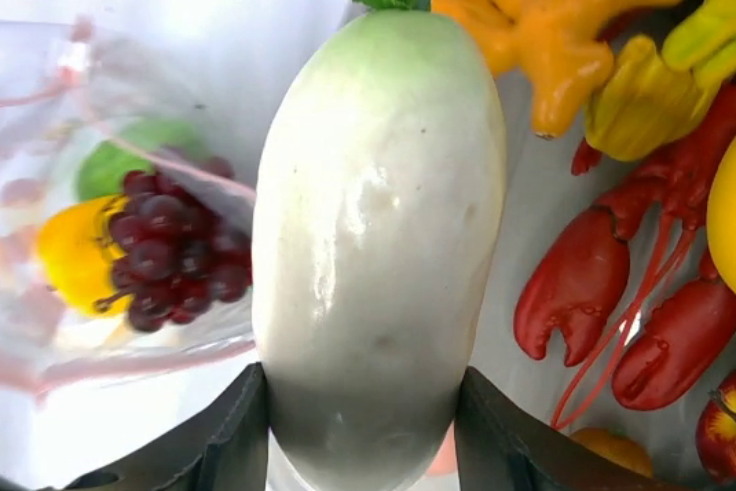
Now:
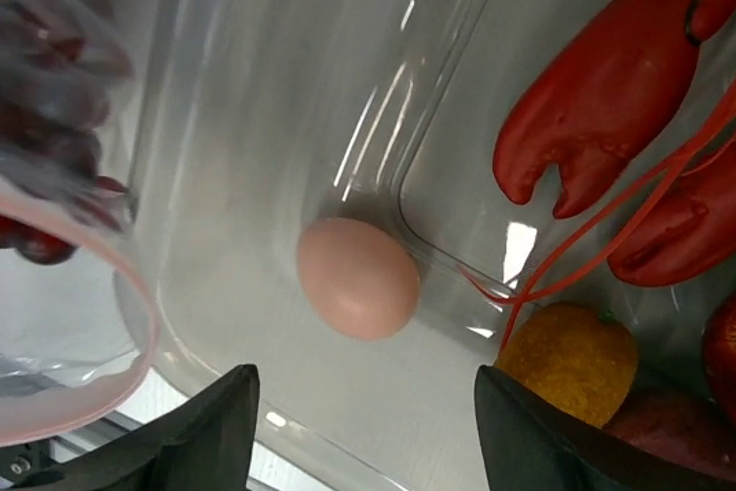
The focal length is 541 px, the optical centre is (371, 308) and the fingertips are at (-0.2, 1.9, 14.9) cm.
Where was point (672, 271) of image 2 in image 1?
[661, 395]
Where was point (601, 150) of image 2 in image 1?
[584, 313]
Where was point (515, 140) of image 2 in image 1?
[525, 315]
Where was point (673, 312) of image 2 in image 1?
[679, 432]
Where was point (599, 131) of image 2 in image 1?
[579, 301]
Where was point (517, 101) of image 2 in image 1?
[523, 290]
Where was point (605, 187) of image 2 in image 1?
[596, 339]
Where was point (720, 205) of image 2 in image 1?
[676, 340]
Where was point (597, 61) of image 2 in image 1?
[566, 259]
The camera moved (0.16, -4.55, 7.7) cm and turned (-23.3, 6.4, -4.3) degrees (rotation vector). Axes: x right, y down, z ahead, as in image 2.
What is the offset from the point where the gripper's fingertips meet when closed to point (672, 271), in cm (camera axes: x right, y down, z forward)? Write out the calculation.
Same point in image 1: (661, 395)
Lens distortion: small
Without the rotation = (661, 395) rotated by (23.3, -6.4, 4.3) degrees = (591, 192)
Disparity in x = 591 - 672 = -81 px
Pixels from centre = 591 - 371 = 220 px
Depth = (focal length · move right - pixels from centre · move ahead) / disparity = (541 · 0.16 - 220 · 7.7) / (-81) = (86.56 - 1694) / (-81) = -1607.44 / (-81) = 19.8 cm
Right of the camera = (x - centre x) · depth / focal length = (672 - 371) · 19.8 / 541 = 11.0 cm
Down from the camera = (y - centre y) · depth / focal length = (271 - 308) · 19.8 / 541 = -1.4 cm
From the fingertips = (right, down, depth) - fingertips = (11.0, -1.4, 19.8) - (-0.2, 1.9, 14.9) = (11.2, -3.3, 4.9) cm
Would closing now pinch that exact spot? no
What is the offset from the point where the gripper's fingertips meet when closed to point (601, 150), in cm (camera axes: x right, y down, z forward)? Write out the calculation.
Same point in image 1: (584, 313)
Lens distortion: small
Without the rotation = (584, 313) rotated by (23.3, -6.4, 4.3) degrees = (537, 100)
Disparity in x = 537 - 601 = -64 px
Pixels from centre = 537 - 371 = 166 px
Depth = (focal length · move right - pixels from centre · move ahead) / disparity = (541 · 0.16 - 166 · 7.7) / (-64) = (86.56 - 1278.2) / (-64) = -1191.64 / (-64) = 18.6 cm
Right of the camera = (x - centre x) · depth / focal length = (601 - 371) · 18.6 / 541 = 7.9 cm
Down from the camera = (y - centre y) · depth / focal length = (150 - 308) · 18.6 / 541 = -5.4 cm
From the fingertips = (right, down, depth) - fingertips = (7.9, -5.4, 18.6) - (-0.2, 1.9, 14.9) = (8.1, -7.3, 3.7) cm
Would closing now pinch that exact spot? no
